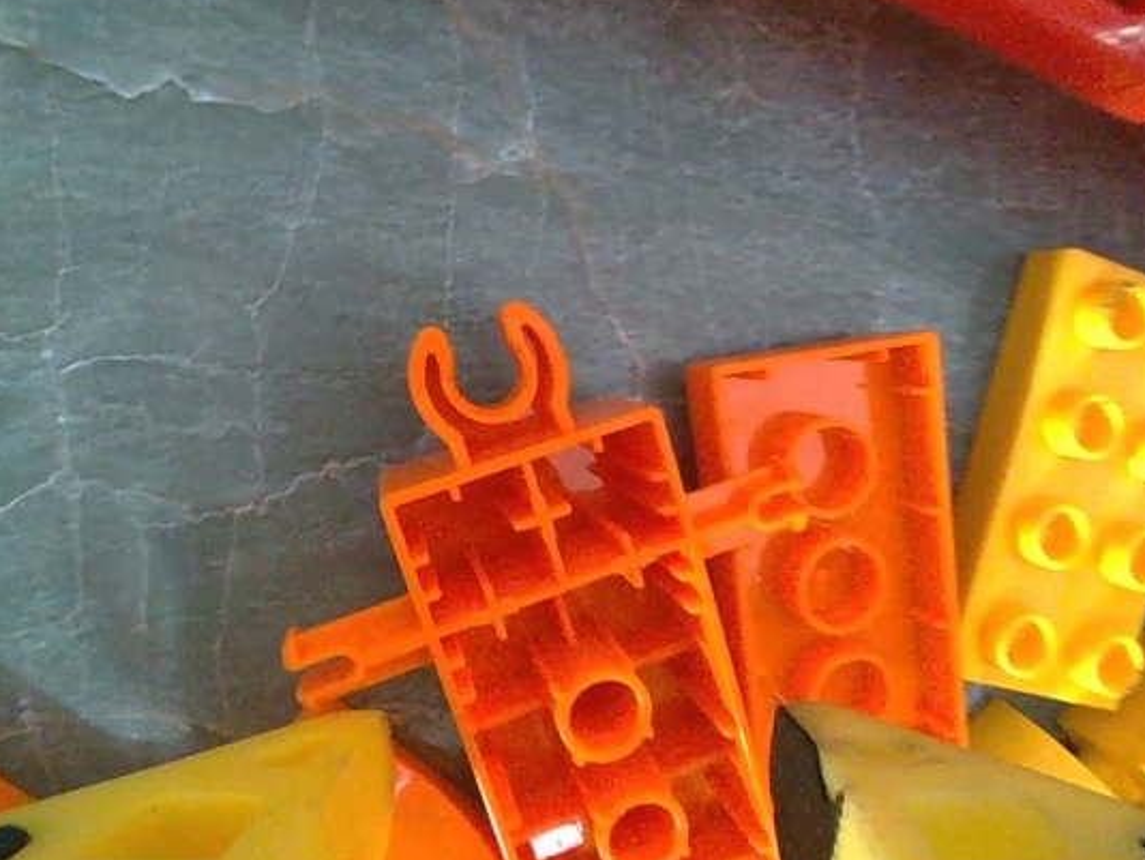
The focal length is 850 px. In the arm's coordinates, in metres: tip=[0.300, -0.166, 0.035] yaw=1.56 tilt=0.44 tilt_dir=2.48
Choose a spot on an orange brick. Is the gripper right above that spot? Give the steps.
Orange brick: at (577, 631)
Where the gripper would land: (577, 749)
Gap right in the image ≈ 0.002 m
Gap up in the image ≈ 0.012 m
Image right, in the arm's axes = (cos(yaw), sin(yaw)) = (cos(1.56), sin(1.56)) = (0.011, 1.000)
Image up, in the arm's axes = (-sin(yaw), cos(yaw)) = (-1.000, 0.011)
Move = gap right × image right + gap up × image up = 0.002 × (0.011, 1.000) + 0.012 × (-1.000, 0.011) = (-0.012, 0.002) m
Goal = tip + move = (0.300, -0.166) + (-0.012, 0.002) = (0.288, -0.164) m
Distance to move = √((-0.012)² + 0.002²) = 0.012 m
Lined up (within 0.02 m)? 0.012 < 0.02, so yes
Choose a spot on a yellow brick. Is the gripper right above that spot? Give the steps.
Yellow brick: at (1092, 502)
Where the gripper would land: (577, 749)
Gap right in the image ≈ 0.081 m
Gap up in the image ≈ 0.021 m
Image right, in the arm's axes = (cos(yaw), sin(yaw)) = (cos(1.56), sin(1.56)) = (0.011, 1.000)
Image up, in the arm's axes = (-sin(yaw), cos(yaw)) = (-1.000, 0.011)
Move = gap right × image right + gap up × image up = 0.081 × (0.011, 1.000) + 0.021 × (-1.000, 0.011) = (-0.020, 0.081) m
Goal = tip + move = (0.300, -0.166) + (-0.020, 0.081) = (0.280, -0.085) m
Distance to move = √((-0.020)² + 0.081²) = 0.083 m
Lined up (within 0.02 m)? 0.083 ≥ 0.02, so no
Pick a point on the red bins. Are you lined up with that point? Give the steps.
Red bins: at (1028, 9)
Where the gripper would land: (577, 749)
Gap right in the image ≈ 0.047 m
Gap up in the image ≈ 0.079 m
Image right, in the arm's axes = (cos(yaw), sin(yaw)) = (cos(1.56), sin(1.56)) = (0.011, 1.000)
Image up, in the arm's axes = (-sin(yaw), cos(yaw)) = (-1.000, 0.011)
Move = gap right × image right + gap up × image up = 0.047 × (0.011, 1.000) + 0.079 × (-1.000, 0.011) = (-0.078, 0.048) m
Goal = tip + move = (0.300, -0.166) + (-0.078, 0.048) = (0.222, -0.118) m
Distance to move = √((-0.078)² + 0.048²) = 0.092 m
Lined up (within 0.02 m)? 0.092 ≥ 0.02, so no
